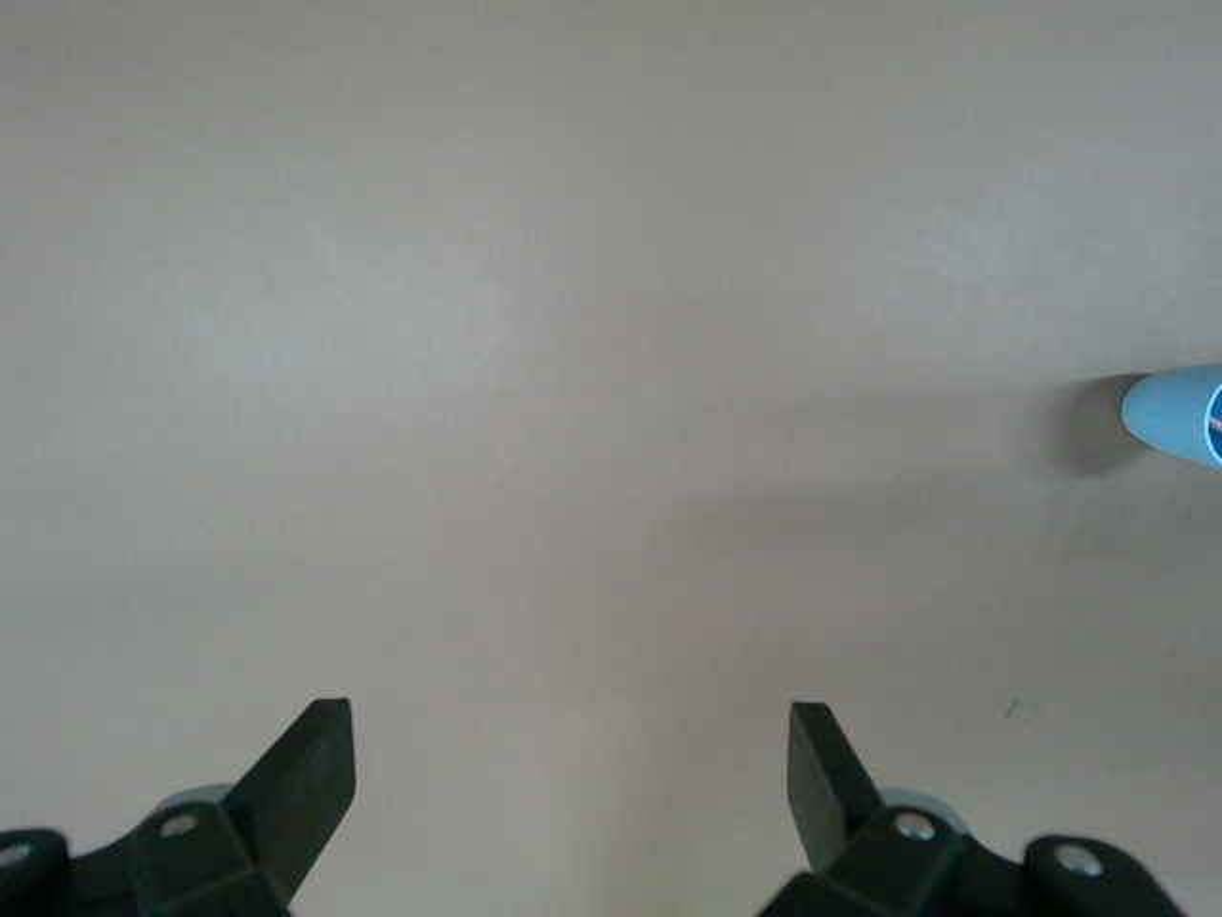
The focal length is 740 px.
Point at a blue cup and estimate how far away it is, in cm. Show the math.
Position in the image: (1169, 409)
Edge pixels: (1171, 371), (1171, 453)
Span in pixels = 453 - 371 = 82 px
True span ~ 6.2 cm
Distance from the camera = focal length * true span / span in pixels = 740 * 6.2 / 82 = 56.0 cm
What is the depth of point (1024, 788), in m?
0.639
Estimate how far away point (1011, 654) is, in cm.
62.3
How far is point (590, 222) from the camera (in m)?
0.577
